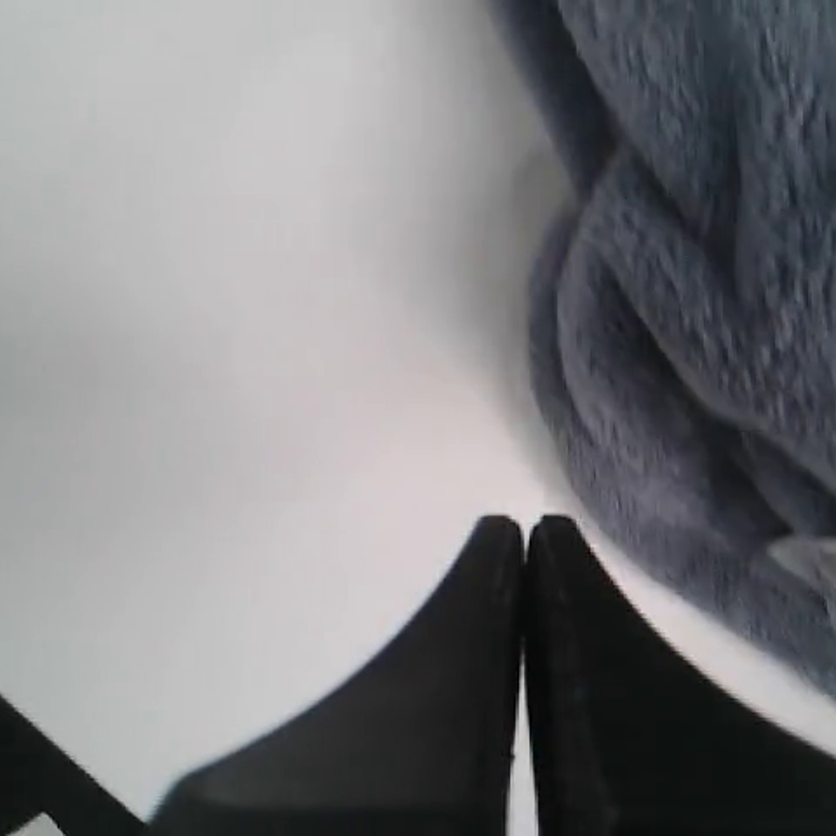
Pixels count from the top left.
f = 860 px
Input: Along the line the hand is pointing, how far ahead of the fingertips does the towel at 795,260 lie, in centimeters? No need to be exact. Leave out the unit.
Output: 3
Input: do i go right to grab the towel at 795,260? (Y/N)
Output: Y.
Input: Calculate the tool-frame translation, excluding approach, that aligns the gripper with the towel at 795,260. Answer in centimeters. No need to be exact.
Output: right: 4, up: 4
